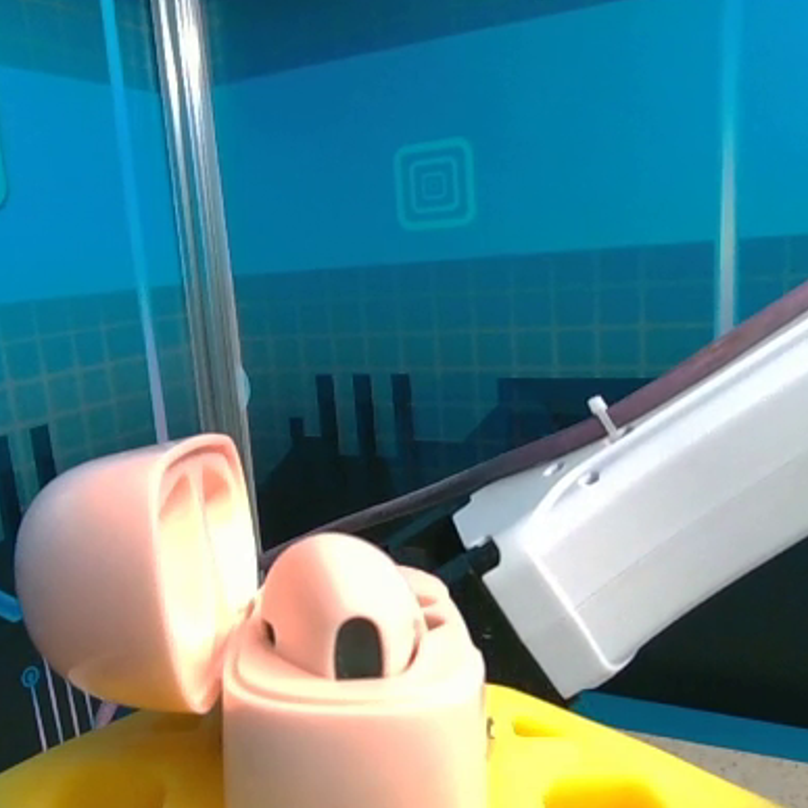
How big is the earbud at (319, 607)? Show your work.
True size ≈ 1.3 cm
Opposite edges: (262, 607), (420, 607)
Apparent size = 420 − 262 = 158 px
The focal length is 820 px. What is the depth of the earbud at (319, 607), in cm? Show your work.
Distance from the camera = focal length × true size ÷ apparent size = 820 × 1.3 ÷ 158 = 6.7 cm
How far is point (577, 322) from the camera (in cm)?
70.6
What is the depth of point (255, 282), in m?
0.85
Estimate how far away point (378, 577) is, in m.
0.07
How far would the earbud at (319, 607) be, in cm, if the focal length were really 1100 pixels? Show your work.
Distance from the camera = focal length × true size ÷ apparent size = 1100 × 1.3 ÷ 158 = 9.1 cm
